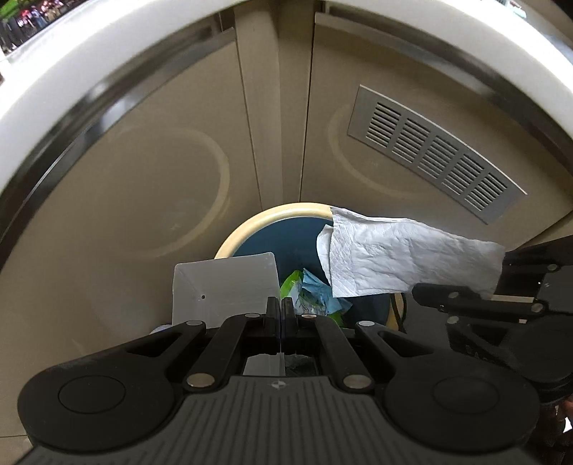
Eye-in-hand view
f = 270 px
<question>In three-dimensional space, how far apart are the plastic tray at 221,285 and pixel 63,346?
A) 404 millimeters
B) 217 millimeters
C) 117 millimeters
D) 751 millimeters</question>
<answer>B</answer>
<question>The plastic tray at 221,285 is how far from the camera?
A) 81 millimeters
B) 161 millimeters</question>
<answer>B</answer>
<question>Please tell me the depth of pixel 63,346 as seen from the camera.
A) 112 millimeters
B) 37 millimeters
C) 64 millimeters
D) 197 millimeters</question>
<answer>D</answer>
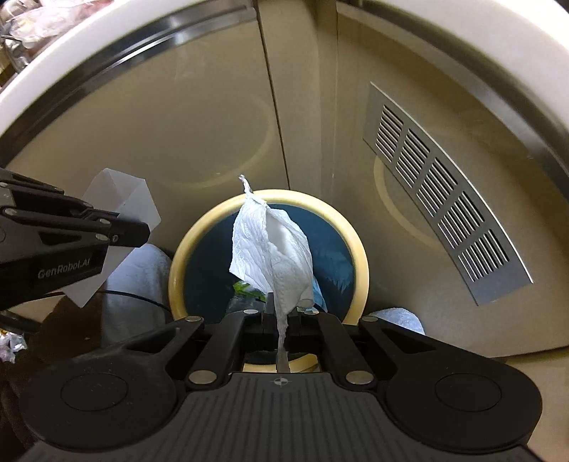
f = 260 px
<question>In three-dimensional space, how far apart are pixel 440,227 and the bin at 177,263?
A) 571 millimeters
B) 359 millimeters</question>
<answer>B</answer>
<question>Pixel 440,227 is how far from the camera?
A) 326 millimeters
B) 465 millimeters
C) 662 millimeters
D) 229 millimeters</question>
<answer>D</answer>
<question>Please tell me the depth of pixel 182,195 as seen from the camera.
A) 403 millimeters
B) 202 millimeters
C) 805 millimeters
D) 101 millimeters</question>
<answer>A</answer>
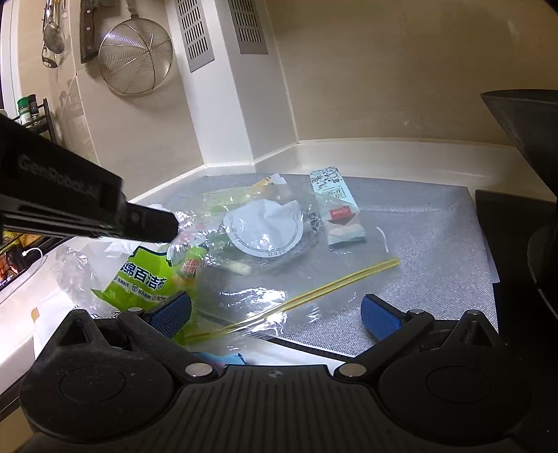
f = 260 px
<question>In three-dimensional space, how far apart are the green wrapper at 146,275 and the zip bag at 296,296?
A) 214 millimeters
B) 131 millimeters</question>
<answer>B</answer>
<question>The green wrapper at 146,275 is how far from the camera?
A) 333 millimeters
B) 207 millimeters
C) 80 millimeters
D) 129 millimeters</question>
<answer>B</answer>
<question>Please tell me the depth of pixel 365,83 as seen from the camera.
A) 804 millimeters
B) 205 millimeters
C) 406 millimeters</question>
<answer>C</answer>
